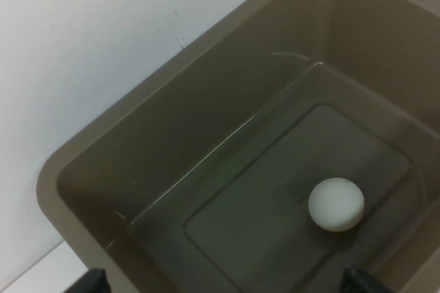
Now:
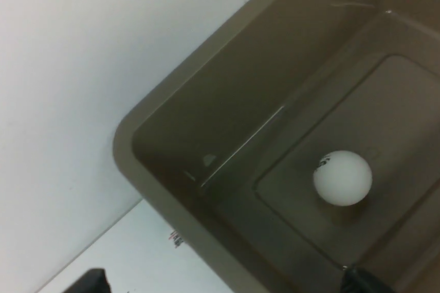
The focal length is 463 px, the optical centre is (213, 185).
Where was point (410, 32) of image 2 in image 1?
[338, 83]
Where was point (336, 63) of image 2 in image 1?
[269, 109]
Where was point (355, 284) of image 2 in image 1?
on the gripper
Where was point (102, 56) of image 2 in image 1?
[27, 95]
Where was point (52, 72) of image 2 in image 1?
out of view
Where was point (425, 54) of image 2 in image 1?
[351, 105]
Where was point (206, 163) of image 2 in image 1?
[138, 202]
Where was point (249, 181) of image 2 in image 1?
[179, 220]
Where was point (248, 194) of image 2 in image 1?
[178, 233]
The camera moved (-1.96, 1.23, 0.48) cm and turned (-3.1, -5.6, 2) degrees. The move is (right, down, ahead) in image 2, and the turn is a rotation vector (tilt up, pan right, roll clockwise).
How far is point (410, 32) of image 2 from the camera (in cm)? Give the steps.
Same point in image 1: (338, 83)
Lens distortion: small
Corrected for the turn = (338, 83) rotated by (3.1, 5.6, -2) degrees = (386, 47)
Disparity in x = 386 - 410 = -24 px
Pixels from centre = 386 - 213 = 173 px
Depth = (focal length * move right - pixels from centre * move ahead) / disparity = (463 * (-1.96) - 173 * 0.48) / (-24) = (-907.48 - 83.04) / (-24) = -990.52 / (-24) = 41.3 cm
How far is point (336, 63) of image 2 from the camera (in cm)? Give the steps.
Same point in image 1: (269, 109)
Lens distortion: small
Corrected for the turn = (269, 109) rotated by (3.1, 5.6, -2) degrees = (313, 79)
Disparity in x = 313 - 336 = -23 px
Pixels from centre = 313 - 213 = 100 px
Depth = (focal length * move right - pixels from centre * move ahead) / disparity = (463 * (-1.96) - 100 * 0.48) / (-23) = (-907.48 - 48) / (-23) = -955.48 / (-23) = 41.5 cm
